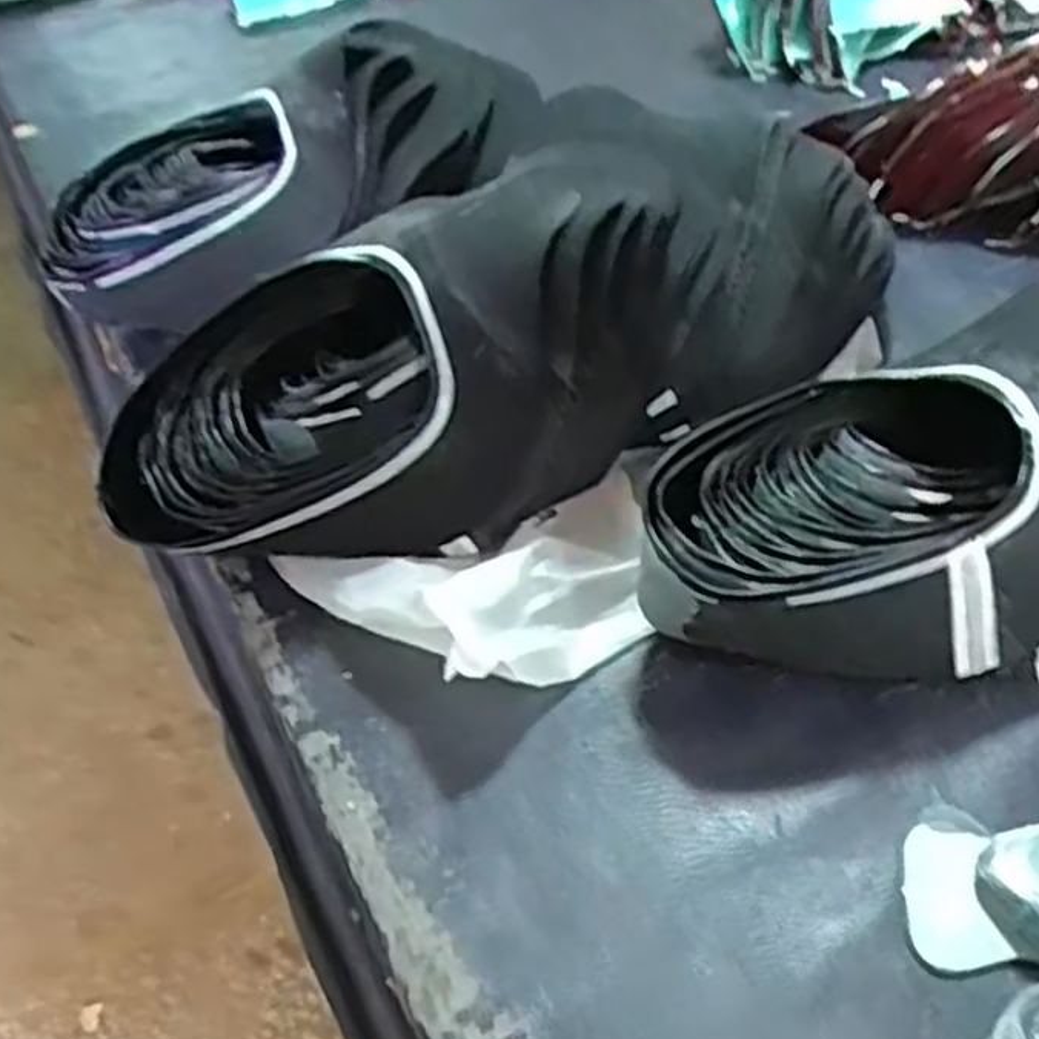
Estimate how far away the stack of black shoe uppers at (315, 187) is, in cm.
66.1
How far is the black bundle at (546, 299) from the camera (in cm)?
52.0
